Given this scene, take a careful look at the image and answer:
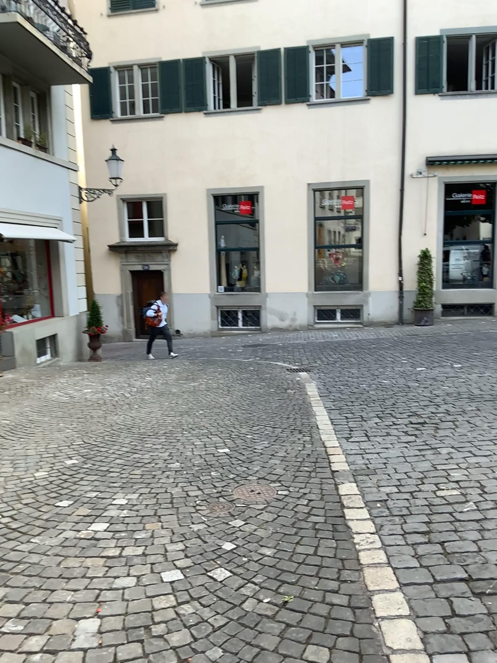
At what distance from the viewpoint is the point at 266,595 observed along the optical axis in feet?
8.14

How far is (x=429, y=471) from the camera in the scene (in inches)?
156

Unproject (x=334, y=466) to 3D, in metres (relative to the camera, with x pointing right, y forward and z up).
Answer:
(0.64, 4.20, -1.04)

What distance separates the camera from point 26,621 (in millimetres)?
2311

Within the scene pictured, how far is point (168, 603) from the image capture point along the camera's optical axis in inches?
95.1

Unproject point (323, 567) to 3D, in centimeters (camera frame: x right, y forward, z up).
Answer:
(37, 273, -118)

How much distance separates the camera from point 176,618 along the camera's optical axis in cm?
231

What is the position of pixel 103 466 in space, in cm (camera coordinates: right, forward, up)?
(-115, 432, -107)

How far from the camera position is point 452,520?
3160 millimetres

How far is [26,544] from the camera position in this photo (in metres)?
3.04

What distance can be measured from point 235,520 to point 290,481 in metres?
0.74

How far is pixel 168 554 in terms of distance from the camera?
2.87m

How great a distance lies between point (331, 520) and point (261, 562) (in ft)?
2.09

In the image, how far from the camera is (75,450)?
4.74 metres
